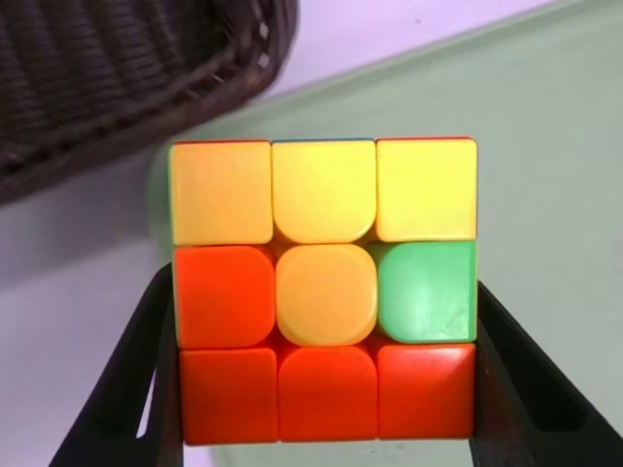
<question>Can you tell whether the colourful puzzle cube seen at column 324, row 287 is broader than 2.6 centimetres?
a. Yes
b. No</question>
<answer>a</answer>
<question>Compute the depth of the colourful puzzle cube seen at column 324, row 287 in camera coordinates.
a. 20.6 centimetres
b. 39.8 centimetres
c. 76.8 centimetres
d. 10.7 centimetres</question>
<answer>d</answer>
